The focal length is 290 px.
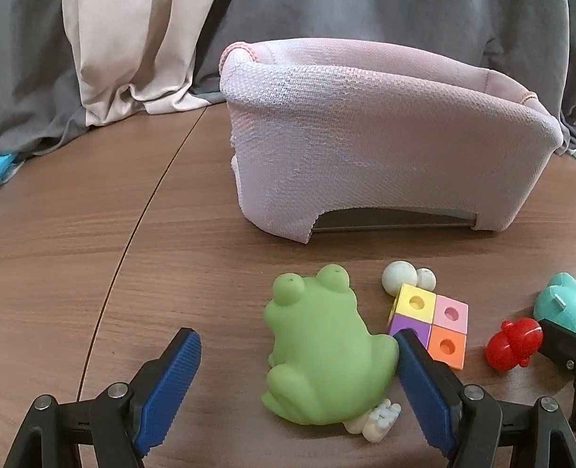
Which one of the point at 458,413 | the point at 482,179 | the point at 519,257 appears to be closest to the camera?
the point at 458,413

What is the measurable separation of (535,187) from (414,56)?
231 mm

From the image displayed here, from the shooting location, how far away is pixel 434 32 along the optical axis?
0.354 m

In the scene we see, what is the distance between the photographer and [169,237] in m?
0.195

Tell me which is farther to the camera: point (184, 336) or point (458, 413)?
point (184, 336)

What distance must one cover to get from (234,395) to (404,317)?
87 millimetres

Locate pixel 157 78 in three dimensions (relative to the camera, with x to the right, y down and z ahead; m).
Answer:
(-0.218, -0.266, 0.403)

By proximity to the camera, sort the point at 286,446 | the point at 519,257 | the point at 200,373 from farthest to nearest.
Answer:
the point at 519,257, the point at 200,373, the point at 286,446

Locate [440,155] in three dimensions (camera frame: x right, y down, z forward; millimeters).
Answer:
(81, -43, 135)

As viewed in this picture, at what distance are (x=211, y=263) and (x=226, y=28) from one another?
0.373 meters

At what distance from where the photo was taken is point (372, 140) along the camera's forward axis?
0.129m

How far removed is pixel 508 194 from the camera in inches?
6.27

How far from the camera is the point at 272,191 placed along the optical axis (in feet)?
0.518

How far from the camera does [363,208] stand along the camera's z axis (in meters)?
0.169

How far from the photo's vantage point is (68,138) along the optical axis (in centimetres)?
37.8

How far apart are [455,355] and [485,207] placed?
0.115m

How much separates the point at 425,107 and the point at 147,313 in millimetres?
180

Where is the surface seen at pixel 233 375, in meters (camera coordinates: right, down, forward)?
(-0.026, 0.066, 0.123)

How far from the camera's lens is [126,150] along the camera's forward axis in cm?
32.0

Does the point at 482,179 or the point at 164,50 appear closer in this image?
the point at 482,179

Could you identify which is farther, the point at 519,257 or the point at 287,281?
the point at 519,257

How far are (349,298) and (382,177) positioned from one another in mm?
73

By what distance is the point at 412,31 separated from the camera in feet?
1.222
